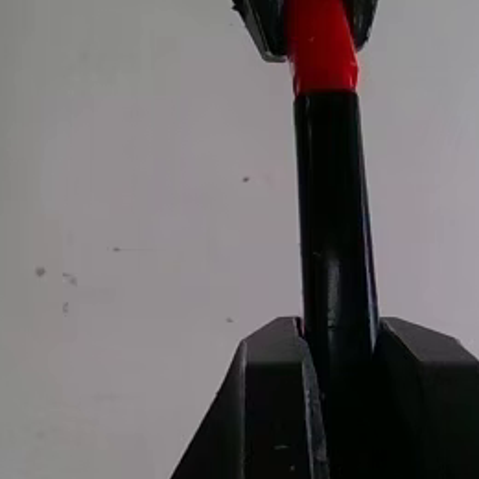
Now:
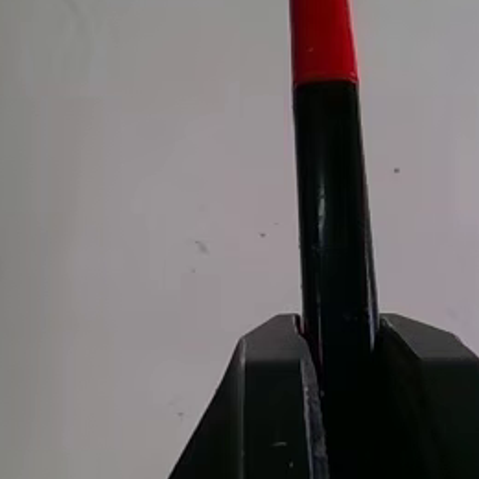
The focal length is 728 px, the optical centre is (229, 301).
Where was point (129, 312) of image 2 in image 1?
[25, 363]
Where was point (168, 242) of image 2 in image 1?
[62, 290]
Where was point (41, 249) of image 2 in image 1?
out of view
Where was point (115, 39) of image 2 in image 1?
[1, 80]
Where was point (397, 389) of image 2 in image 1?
on the gripper
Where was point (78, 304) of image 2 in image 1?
out of view
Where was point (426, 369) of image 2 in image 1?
on the gripper
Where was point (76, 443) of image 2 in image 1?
out of view
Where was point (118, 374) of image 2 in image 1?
[16, 427]
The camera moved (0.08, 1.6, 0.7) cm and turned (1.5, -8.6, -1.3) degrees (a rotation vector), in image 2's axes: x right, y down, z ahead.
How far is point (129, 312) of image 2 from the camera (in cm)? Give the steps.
In image 1: (25, 363)
Lens distortion: small
Corrected for the turn = (25, 363) rotated by (-1.5, 8.6, 1.3) degrees = (137, 377)
Disparity in y = 377 - 312 = 65 px
Pixels from centre = 377 - 301 = 76 px
Depth = (focal length * move down - pixels from centre * move ahead) / disparity = (728 * 1.6 - 76 * 0.7) / 65 = (1164.8 - 53.2) / 65 = 1111.6 / 65 = 17.1 cm
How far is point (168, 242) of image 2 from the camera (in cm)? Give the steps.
In image 1: (62, 290)
Lens distortion: small
Corrected for the turn = (62, 290) rotated by (-1.5, 8.6, 1.3) degrees = (174, 307)
Disparity in y = 307 - 242 = 65 px
Pixels from centre = 307 - 301 = 6 px
Depth = (focal length * move down - pixels from centre * move ahead) / disparity = (728 * 1.6 - 6 * 0.7) / 65 = (1164.8 - 4.2) / 65 = 1160.6 / 65 = 17.9 cm
